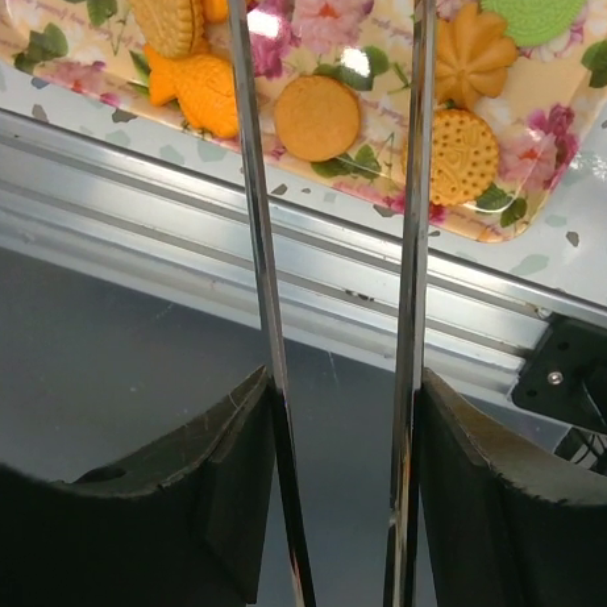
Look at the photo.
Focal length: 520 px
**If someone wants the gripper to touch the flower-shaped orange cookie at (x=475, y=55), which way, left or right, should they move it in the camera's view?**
right

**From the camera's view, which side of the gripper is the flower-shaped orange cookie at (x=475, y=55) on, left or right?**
right

